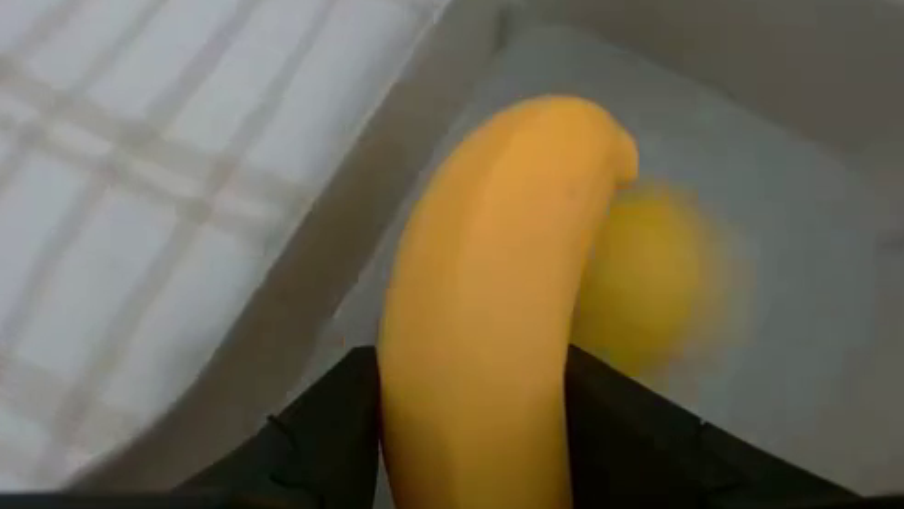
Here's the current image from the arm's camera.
Are my fingertips within 0.009 m of the curved yellow banana? Reply YES or NO.
NO
